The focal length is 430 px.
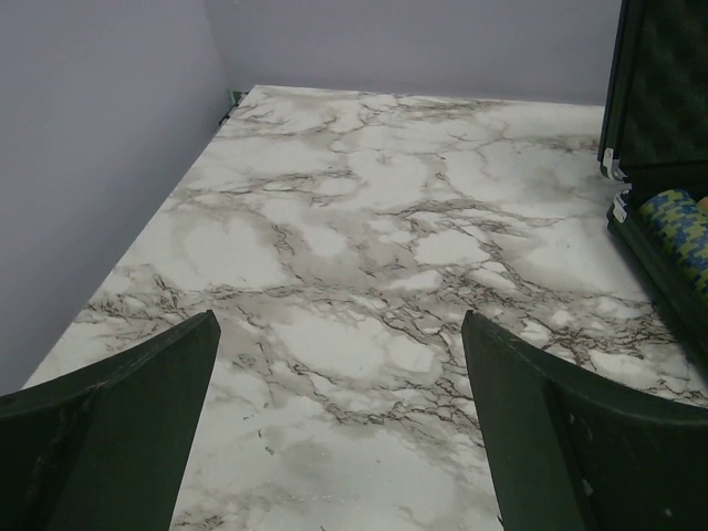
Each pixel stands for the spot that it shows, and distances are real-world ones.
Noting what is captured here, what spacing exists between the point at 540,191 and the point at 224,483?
13.47 inches

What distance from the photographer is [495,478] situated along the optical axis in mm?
121

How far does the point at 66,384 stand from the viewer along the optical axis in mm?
86

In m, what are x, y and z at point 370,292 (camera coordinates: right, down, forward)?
(0.010, 0.016, 0.324)

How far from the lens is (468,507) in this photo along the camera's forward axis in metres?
0.23

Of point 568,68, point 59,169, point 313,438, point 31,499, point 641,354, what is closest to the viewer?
point 31,499

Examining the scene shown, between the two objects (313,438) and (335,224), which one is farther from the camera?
(335,224)

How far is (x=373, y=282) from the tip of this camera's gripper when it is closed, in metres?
0.18

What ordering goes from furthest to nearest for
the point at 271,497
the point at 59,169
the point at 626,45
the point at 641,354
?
1. the point at 59,169
2. the point at 626,45
3. the point at 641,354
4. the point at 271,497

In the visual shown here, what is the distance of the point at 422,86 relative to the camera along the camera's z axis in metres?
0.52

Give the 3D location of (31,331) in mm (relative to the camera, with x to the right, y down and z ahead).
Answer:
(-249, 46, 328)

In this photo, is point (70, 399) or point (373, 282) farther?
point (373, 282)

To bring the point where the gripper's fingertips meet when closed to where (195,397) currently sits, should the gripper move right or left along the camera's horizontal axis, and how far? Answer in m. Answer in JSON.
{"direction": "left", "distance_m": 0.042}

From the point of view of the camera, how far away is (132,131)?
1.348 feet

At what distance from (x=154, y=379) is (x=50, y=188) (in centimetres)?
31.0

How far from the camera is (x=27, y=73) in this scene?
0.30 metres

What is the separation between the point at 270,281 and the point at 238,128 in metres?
0.23

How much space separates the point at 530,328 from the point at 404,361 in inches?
3.60

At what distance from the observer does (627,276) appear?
1.059 ft

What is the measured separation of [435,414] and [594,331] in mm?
127

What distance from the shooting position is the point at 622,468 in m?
0.06

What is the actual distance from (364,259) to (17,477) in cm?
29.1

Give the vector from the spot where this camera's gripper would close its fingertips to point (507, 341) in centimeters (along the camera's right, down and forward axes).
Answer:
(4.7, 0.0, -3.3)

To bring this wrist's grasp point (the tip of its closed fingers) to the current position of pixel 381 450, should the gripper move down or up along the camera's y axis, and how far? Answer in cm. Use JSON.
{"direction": "down", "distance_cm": 8.5}

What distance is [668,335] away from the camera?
0.29 m

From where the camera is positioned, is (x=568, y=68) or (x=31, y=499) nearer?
(x=31, y=499)

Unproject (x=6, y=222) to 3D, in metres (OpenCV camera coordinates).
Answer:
(-0.247, -0.034, 0.302)
